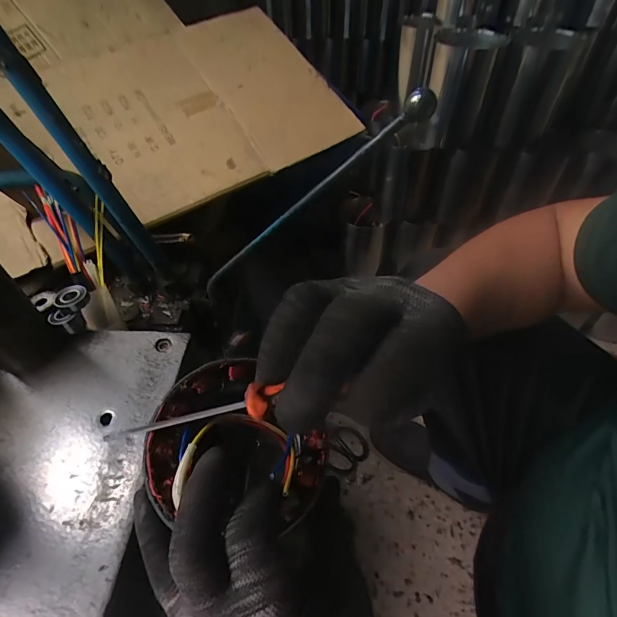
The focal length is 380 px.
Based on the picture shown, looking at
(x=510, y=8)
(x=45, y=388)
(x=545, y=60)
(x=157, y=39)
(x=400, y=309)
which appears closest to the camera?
(x=400, y=309)

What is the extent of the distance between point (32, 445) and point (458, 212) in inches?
32.44

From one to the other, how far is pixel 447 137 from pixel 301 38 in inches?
34.22

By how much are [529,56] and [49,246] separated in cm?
85.8

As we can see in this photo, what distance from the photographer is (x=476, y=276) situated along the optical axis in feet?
1.08

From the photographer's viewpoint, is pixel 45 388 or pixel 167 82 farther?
pixel 167 82

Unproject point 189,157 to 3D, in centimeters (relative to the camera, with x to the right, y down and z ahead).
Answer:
(-22.3, -28.4, 71.4)

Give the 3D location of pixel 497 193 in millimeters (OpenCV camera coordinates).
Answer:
(402, -244, 811)

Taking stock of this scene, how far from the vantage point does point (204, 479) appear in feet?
0.68

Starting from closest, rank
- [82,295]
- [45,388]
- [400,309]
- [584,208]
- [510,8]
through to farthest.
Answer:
[400,309] < [584,208] < [45,388] < [82,295] < [510,8]

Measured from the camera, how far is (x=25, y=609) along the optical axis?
0.980 ft

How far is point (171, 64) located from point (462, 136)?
0.62m

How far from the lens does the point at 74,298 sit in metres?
0.48

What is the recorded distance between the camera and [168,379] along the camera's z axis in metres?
0.44

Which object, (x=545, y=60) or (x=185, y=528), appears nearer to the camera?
(x=185, y=528)

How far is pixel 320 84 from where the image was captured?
835 millimetres

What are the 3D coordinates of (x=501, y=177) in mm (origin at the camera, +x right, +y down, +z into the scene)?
(396, -268, 782)

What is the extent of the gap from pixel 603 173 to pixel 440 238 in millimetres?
317

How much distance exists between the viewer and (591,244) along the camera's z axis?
1.083 ft

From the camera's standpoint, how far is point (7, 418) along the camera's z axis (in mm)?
408

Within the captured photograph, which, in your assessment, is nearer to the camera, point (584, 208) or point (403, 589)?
point (584, 208)

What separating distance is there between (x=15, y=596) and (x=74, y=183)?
47.7 centimetres

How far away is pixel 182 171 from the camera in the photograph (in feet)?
2.29
